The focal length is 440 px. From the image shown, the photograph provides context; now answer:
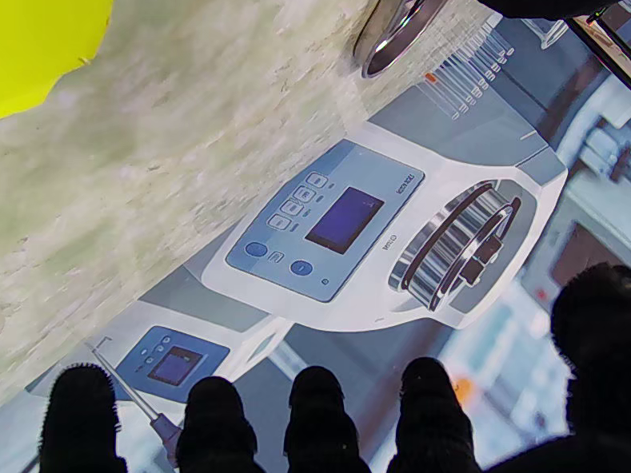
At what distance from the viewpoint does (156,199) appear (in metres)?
0.330

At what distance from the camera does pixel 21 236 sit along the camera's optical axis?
0.230 m

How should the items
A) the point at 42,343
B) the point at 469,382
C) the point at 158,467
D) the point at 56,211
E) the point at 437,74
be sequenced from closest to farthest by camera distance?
the point at 56,211 → the point at 42,343 → the point at 158,467 → the point at 469,382 → the point at 437,74

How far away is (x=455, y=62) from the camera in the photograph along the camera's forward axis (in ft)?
3.207

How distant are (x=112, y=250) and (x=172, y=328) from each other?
0.801ft

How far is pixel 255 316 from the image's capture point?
59.2 cm

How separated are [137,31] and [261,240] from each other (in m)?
0.471

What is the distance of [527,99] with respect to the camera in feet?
3.298

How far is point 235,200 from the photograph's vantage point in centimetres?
51.3

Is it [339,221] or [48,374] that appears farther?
[339,221]

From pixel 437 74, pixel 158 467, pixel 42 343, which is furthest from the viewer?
pixel 437 74

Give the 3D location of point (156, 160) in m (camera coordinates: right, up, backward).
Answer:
(-0.101, 0.048, -0.281)

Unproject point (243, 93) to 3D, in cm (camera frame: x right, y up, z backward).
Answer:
(-4.9, 9.7, -30.2)

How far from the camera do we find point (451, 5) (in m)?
0.566

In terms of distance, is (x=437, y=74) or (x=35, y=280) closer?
(x=35, y=280)

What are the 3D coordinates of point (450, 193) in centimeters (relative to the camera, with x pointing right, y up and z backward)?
(24.6, 7.7, -79.4)

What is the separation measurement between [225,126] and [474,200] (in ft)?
1.984

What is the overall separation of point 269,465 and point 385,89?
0.549 metres

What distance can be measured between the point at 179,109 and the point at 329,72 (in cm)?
19.4

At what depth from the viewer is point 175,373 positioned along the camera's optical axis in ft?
1.774

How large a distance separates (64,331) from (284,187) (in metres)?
0.379

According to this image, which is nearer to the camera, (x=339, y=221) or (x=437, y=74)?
(x=339, y=221)

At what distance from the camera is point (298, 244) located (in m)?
0.655
